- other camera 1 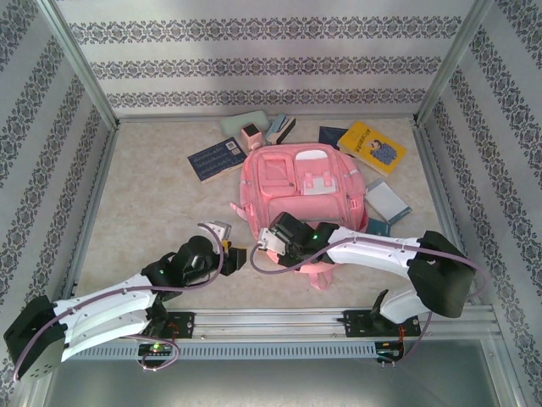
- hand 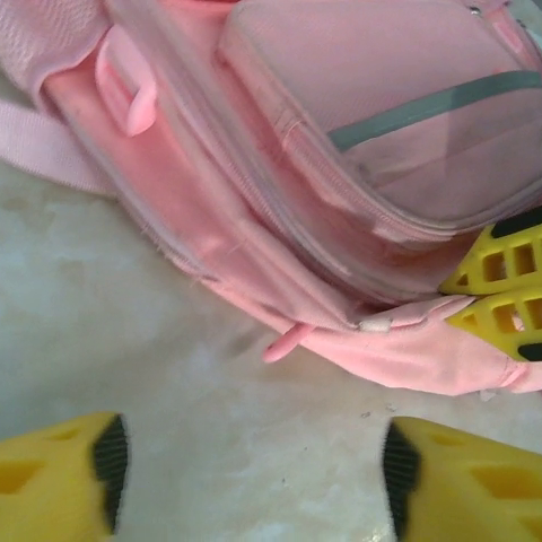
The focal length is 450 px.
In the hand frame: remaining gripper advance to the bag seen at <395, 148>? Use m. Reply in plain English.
0.134 metres forward.
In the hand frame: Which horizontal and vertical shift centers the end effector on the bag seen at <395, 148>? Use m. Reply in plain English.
Correction is 0.062 metres right and 0.036 metres up.
